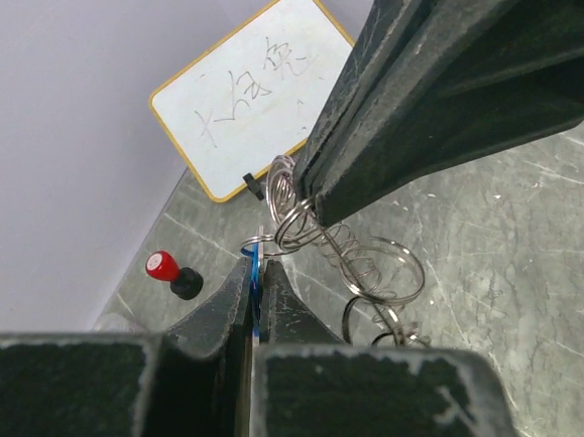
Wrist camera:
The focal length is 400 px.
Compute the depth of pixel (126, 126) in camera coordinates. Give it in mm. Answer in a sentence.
Pixel (126, 126) has a depth from the camera of 626 mm.
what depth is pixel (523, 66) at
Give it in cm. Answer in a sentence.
From the lens, pixel (523, 66) is about 8.6 cm away.
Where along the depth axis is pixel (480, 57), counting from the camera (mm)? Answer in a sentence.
In this image, the depth of pixel (480, 57) is roughly 84 mm.
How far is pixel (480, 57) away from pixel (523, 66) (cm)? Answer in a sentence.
The real-world distance between pixel (480, 57) and pixel (523, 66) is approximately 1.1 cm.
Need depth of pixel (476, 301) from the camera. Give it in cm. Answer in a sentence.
The estimated depth of pixel (476, 301) from the camera is 36.7 cm.
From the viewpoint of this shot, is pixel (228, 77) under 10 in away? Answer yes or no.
No.
